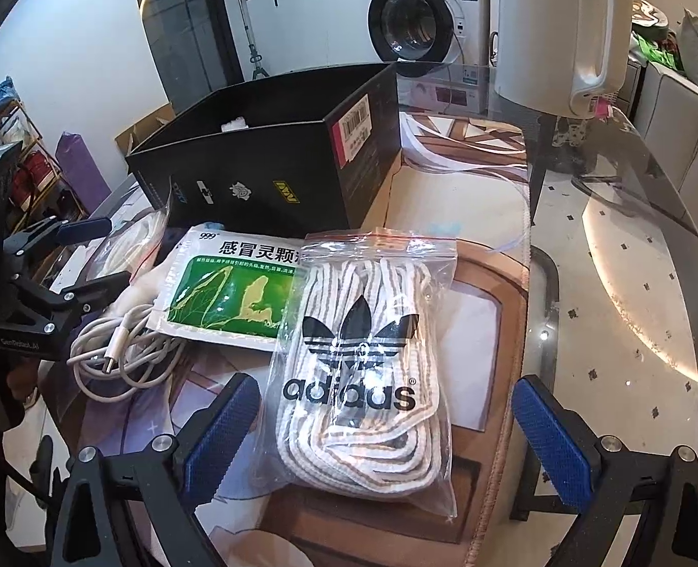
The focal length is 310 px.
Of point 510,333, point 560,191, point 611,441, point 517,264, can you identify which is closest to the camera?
point 611,441

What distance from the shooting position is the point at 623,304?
0.540 m

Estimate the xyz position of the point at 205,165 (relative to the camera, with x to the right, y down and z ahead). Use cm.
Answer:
(-8.6, -6.9, 16.2)

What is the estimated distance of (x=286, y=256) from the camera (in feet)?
0.532

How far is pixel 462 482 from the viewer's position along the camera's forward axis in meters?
0.091

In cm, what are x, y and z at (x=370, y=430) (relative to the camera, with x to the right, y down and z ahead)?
(0.6, 4.6, 9.1)

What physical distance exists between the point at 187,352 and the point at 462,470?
14.3 cm

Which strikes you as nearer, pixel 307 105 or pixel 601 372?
pixel 307 105

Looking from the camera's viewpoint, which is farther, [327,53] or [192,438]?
[327,53]

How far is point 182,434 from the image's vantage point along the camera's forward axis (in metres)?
0.071

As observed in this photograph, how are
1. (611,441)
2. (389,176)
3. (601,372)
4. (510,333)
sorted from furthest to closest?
(601,372) > (389,176) > (510,333) > (611,441)

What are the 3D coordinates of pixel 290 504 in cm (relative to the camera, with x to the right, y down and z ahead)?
(-2.5, 8.4, 9.6)

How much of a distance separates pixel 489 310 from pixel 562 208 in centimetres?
89.6

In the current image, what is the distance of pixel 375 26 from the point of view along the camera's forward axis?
3.518ft

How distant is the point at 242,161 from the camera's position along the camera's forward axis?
14.9cm

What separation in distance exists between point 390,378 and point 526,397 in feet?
0.158

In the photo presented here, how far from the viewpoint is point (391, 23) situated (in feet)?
3.450

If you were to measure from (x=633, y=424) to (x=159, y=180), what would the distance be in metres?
0.810

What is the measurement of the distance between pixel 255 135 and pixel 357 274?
8.4 cm

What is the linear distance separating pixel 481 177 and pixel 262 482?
8.72 inches

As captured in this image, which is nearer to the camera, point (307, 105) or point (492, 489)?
point (492, 489)

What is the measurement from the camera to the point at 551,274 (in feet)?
2.088

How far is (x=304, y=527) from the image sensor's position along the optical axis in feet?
0.295
